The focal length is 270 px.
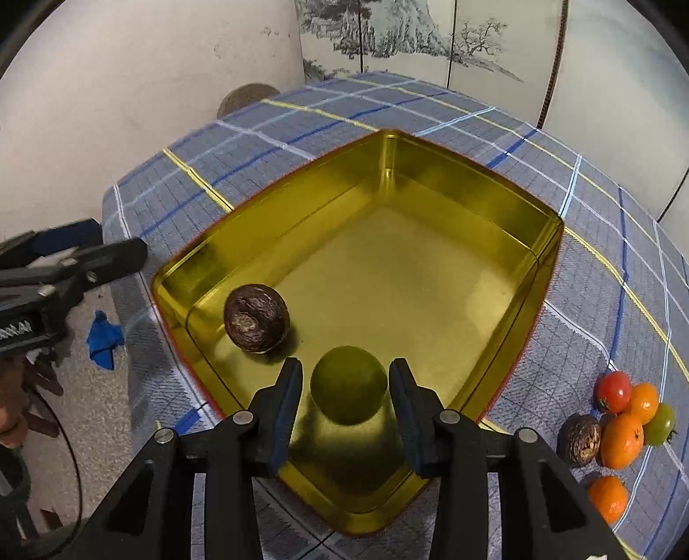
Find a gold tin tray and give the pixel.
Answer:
(541,266)

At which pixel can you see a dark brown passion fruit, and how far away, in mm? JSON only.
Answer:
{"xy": [257, 317], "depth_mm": 140}

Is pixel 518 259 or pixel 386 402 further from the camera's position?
pixel 518 259

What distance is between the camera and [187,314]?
0.166 metres

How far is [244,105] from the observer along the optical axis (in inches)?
49.61

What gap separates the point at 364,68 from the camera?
1083 millimetres

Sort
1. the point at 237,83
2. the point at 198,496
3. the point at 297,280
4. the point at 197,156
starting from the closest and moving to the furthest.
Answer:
the point at 198,496 < the point at 297,280 < the point at 197,156 < the point at 237,83

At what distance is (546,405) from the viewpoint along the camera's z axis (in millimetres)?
120

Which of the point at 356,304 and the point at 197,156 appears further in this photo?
the point at 197,156

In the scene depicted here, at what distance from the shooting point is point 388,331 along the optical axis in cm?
16.1

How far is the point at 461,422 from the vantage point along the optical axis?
0.071 m

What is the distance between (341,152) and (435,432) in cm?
19.8

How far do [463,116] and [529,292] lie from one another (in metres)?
0.363

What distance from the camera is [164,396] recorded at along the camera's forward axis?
0.136m

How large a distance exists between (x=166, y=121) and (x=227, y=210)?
1435 millimetres

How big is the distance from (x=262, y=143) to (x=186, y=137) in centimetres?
20.0

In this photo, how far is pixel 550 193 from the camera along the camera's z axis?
247 millimetres

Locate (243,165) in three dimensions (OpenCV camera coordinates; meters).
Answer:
(-0.119, -0.137, 0.286)

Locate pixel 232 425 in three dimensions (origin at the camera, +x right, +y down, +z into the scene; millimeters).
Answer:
(-35, 44, 70)

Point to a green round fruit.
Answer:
(349,384)
